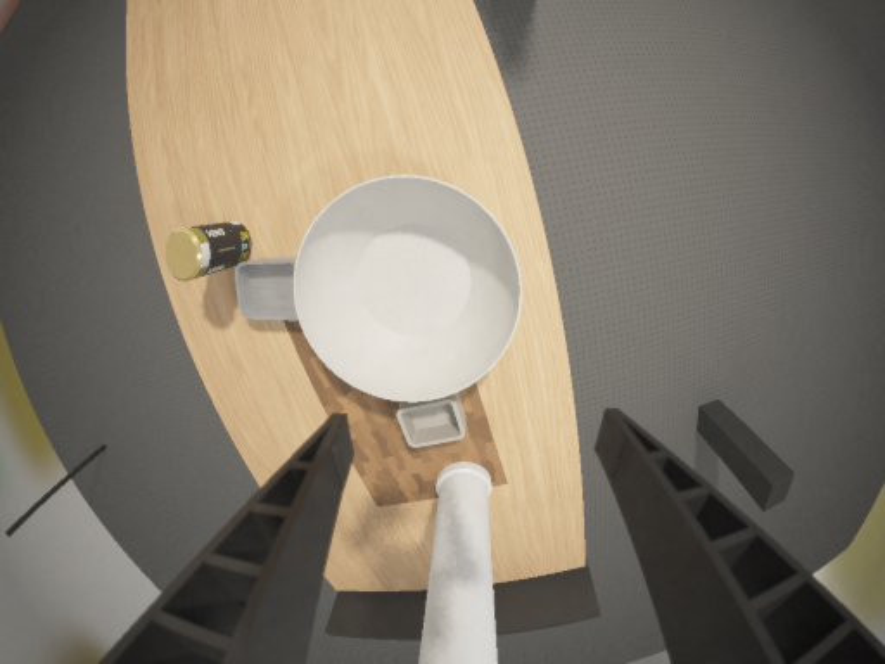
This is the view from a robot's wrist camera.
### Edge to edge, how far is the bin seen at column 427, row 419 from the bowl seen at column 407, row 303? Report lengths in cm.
4 centimetres

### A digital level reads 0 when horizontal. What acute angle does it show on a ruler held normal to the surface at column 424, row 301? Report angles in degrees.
90°

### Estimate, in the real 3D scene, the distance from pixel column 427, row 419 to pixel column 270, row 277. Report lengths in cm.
31 centimetres

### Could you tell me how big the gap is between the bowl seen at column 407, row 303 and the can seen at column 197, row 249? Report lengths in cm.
11 centimetres

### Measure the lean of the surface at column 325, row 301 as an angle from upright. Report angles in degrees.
35°

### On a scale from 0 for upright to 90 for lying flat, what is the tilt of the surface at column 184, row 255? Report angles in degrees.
90°

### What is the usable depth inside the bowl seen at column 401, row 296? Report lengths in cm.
8 centimetres

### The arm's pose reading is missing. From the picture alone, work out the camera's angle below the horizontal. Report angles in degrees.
71°

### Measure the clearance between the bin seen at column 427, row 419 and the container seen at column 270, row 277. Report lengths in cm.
18 centimetres

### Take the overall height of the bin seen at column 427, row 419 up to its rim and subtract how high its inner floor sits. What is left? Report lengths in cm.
4 centimetres

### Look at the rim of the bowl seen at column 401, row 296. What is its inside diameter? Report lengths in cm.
25 centimetres

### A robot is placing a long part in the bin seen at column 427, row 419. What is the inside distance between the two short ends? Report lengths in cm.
7 centimetres

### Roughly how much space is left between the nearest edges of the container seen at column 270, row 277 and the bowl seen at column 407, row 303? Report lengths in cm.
3 centimetres

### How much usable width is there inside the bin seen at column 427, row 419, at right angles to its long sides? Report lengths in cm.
5 centimetres

